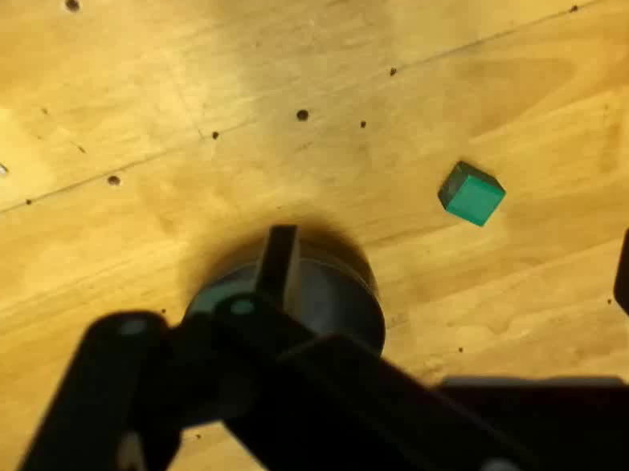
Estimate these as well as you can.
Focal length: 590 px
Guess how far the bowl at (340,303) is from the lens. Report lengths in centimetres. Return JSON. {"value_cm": 50.5}
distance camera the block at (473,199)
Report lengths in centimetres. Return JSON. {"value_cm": 49.8}
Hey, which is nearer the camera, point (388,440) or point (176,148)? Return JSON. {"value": "point (388,440)"}
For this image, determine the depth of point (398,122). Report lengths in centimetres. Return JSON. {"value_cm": 49.1}
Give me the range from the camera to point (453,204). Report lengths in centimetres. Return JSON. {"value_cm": 50.1}
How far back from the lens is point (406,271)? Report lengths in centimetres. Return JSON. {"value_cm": 56.5}
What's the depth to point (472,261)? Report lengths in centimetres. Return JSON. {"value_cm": 56.4}
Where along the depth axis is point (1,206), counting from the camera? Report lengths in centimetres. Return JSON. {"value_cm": 51.3}
